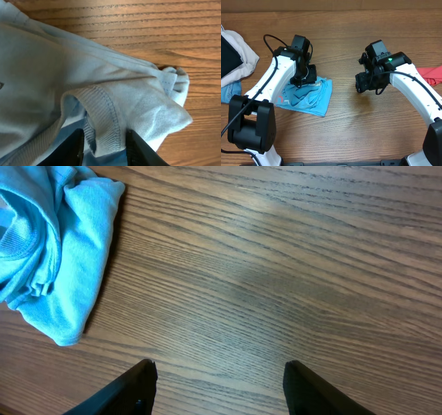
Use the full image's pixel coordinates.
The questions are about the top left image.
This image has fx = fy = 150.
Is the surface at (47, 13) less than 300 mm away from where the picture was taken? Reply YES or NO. YES.
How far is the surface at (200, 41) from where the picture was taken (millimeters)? 159 mm.
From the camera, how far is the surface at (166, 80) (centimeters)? 15.0 cm.
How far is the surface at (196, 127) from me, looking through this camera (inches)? 8.2 in.
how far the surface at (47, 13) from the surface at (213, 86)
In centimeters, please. 20.1 cm.
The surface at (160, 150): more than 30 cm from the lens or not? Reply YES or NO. NO.
